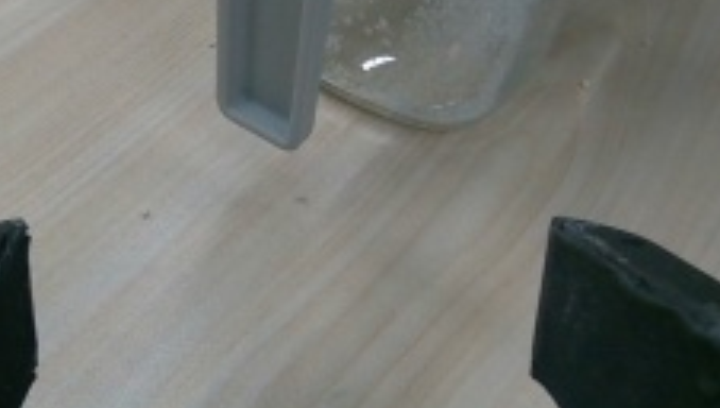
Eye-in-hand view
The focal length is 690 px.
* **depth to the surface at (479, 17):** 16 cm
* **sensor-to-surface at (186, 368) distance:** 14 cm
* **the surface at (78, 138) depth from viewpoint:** 17 cm
